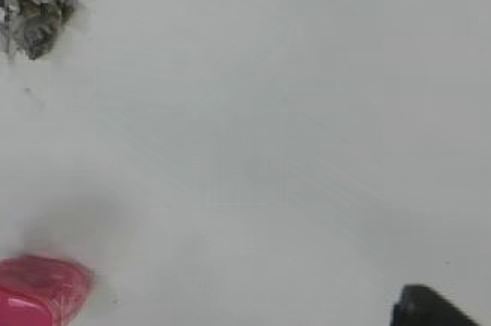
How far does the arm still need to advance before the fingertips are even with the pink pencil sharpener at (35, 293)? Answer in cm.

14

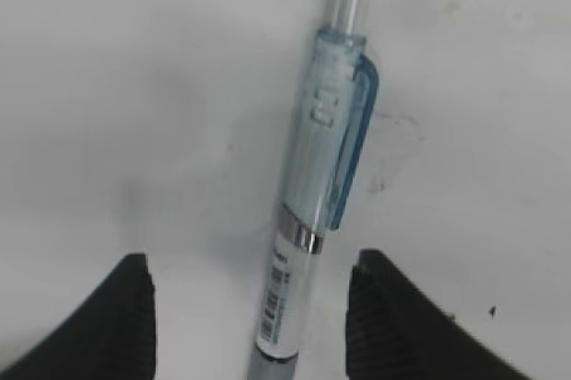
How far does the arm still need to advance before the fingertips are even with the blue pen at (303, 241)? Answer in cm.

2

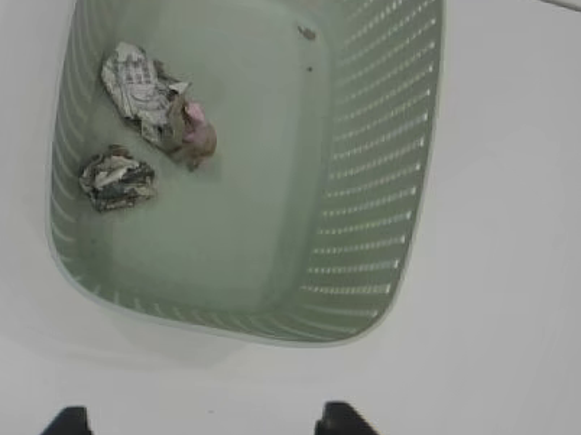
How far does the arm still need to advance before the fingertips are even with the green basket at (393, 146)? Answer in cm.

23

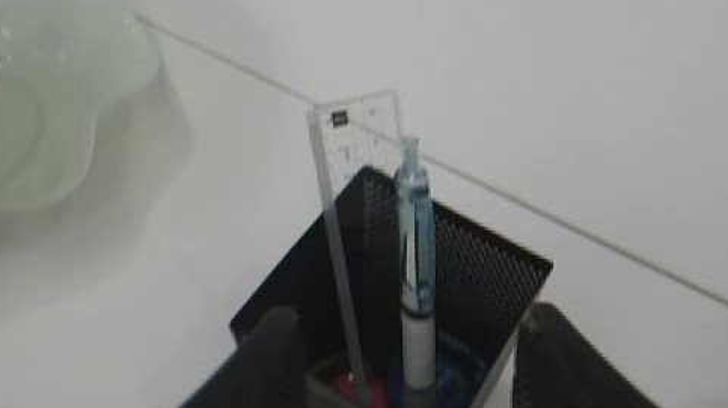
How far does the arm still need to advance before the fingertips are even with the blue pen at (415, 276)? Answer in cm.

11

